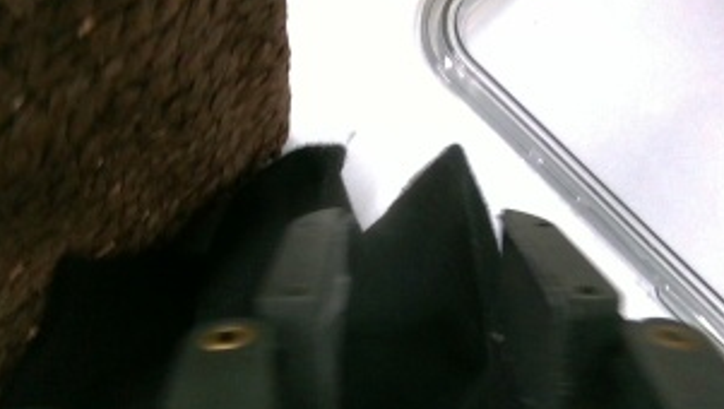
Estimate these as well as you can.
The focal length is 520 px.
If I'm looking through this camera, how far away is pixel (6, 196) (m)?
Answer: About 0.083 meters from the camera.
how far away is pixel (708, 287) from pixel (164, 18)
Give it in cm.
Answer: Around 18.6 centimeters.
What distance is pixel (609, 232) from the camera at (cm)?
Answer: It's 17.6 centimeters away.
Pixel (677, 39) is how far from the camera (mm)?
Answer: 203 millimeters from the camera.
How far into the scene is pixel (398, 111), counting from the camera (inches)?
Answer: It's 7.0 inches away.
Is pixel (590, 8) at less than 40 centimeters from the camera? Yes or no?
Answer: yes
